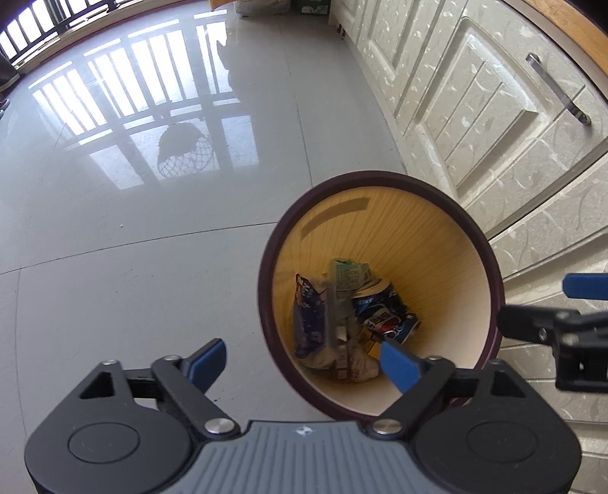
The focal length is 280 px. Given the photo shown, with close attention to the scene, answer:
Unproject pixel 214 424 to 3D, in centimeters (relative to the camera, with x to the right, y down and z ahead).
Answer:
(-2.2, 3.6, 6.0)

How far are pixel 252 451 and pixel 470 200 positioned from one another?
1.436 feet

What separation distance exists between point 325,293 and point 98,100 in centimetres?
101.4

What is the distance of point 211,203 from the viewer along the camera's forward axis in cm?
54.9

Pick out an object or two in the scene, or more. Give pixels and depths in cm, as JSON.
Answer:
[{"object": "green packet", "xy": [345, 275], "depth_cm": 43.7}, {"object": "blue snack wrapper", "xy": [310, 319], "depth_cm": 40.1}, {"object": "crushed blue Pepsi can", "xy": [384, 313], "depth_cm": 41.1}]

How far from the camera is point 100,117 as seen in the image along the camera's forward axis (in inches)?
24.44

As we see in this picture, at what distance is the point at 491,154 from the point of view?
0.294 meters

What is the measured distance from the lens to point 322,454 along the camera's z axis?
2.05 inches

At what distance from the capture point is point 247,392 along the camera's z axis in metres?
0.451

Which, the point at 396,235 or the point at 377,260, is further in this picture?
the point at 377,260

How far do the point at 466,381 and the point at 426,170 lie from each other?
49.8cm

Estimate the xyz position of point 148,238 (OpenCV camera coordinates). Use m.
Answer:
(-0.323, -0.082, 0.521)

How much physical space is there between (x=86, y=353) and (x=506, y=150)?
0.794 metres

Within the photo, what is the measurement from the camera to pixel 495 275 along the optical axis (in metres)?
0.253

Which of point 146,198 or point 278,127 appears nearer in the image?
point 146,198

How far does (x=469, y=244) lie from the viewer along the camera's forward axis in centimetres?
27.6

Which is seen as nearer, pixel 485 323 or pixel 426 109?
pixel 485 323

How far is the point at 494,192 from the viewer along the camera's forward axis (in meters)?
0.308
